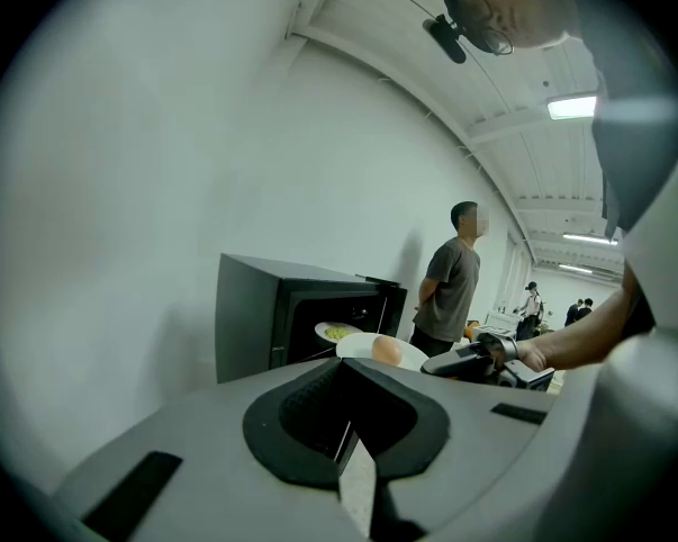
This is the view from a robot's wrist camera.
Question: How far back from the lens is the spot at (318, 218)? Answer in meters.
Answer: 1.033

Question: For this image, determine the depth of the person near (451, 285). Answer in meters.
Answer: 0.947

Question: From the viewpoint of this shot, is the spot at (349, 256) under 2.7 m away?
Answer: yes

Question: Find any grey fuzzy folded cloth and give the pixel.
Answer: no grey fuzzy folded cloth in view

